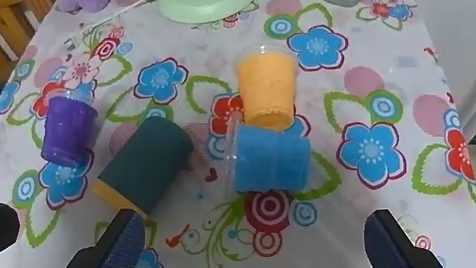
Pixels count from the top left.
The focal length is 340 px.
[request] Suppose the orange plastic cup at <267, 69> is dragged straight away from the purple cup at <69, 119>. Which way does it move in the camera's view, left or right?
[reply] right
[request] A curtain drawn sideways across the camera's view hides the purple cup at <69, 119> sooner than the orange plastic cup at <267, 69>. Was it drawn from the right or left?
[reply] left
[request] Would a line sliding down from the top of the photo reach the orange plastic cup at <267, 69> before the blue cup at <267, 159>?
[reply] yes
